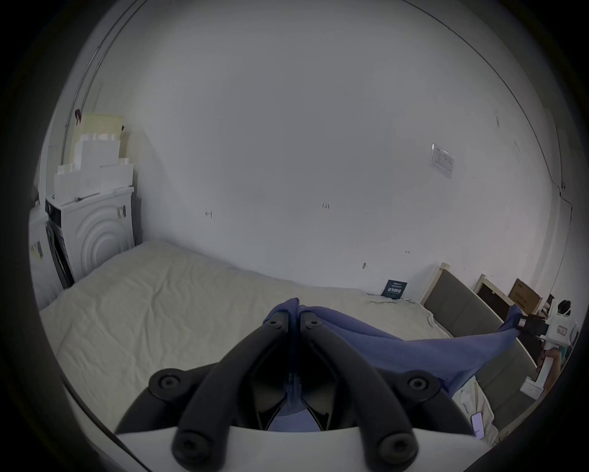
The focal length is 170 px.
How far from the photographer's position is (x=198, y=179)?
0.88 meters

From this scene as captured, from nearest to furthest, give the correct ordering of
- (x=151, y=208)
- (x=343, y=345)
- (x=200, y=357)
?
(x=343, y=345) < (x=200, y=357) < (x=151, y=208)

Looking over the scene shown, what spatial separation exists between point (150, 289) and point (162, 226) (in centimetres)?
57.7

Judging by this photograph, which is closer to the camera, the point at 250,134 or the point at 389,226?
the point at 250,134

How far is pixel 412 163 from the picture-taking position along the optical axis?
79.2 centimetres

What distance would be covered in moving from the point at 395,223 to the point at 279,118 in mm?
869

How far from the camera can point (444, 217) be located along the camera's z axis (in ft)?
2.86

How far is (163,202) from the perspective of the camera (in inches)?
36.44

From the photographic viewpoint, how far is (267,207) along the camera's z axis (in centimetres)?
91.4

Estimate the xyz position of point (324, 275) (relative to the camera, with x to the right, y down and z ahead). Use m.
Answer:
(0.177, 0.236, 1.027)

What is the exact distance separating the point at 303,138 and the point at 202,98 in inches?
26.30

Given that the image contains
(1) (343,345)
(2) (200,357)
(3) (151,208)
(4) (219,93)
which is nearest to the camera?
(1) (343,345)

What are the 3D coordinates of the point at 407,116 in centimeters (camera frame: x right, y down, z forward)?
(64.0, -68.2, 70.1)

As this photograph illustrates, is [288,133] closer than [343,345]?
No

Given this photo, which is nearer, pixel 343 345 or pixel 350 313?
pixel 343 345

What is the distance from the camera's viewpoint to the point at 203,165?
850 millimetres

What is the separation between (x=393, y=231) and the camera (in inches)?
36.50

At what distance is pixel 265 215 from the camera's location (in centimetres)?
92.7

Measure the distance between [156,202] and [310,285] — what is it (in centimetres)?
117.3

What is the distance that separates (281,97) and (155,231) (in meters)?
1.19

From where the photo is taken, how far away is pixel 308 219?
3.042 ft

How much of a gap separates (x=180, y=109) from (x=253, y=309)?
1.23m

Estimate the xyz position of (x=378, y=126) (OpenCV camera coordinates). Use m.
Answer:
(0.448, -0.592, 0.742)
